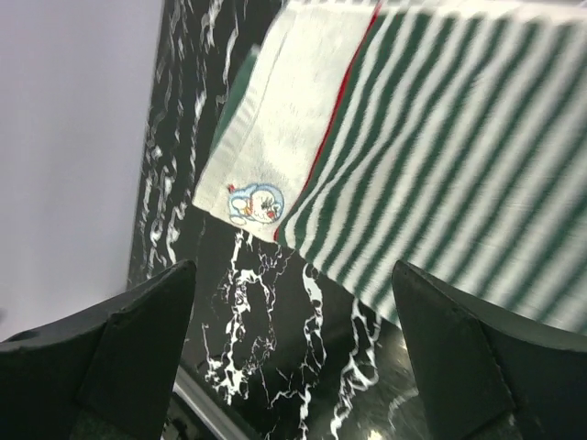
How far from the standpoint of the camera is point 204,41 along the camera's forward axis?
0.387 meters

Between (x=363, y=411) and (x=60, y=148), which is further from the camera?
(x=60, y=148)

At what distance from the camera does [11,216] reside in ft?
1.415

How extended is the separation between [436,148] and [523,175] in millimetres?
52

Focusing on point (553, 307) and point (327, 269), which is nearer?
point (553, 307)

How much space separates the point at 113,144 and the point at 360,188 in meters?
0.387

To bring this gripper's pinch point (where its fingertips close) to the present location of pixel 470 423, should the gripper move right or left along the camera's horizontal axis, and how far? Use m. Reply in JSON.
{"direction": "right", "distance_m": 0.043}

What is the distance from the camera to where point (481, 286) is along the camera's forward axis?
0.215 meters

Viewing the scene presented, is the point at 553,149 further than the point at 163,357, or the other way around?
the point at 553,149

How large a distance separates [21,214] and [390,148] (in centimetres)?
44.9

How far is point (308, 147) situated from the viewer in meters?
0.276

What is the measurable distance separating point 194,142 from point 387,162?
0.246 metres

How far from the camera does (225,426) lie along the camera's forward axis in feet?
1.301

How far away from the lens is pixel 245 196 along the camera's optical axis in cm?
29.3

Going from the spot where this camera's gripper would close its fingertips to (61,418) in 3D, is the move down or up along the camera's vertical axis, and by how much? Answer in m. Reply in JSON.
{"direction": "down", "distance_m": 0.017}

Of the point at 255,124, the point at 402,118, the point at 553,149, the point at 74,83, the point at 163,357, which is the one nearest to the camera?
the point at 163,357

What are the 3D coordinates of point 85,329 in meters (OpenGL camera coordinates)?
(-0.047, -0.024, -0.079)

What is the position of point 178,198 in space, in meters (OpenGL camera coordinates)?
(-0.143, 0.031, -0.433)

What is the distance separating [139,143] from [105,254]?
6.96 inches

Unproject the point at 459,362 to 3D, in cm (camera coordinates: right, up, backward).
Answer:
(4.1, -3.5, -9.0)

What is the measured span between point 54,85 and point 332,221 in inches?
15.06

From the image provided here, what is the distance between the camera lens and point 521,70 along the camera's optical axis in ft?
0.662

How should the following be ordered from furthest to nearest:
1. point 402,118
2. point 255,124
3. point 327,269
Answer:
point 255,124 > point 327,269 > point 402,118

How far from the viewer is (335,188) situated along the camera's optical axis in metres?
0.261

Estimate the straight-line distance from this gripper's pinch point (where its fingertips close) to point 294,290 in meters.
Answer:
0.177

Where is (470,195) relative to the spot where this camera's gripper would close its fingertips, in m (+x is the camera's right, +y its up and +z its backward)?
(0.108, 0.037, -0.070)

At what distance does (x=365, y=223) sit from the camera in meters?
0.251
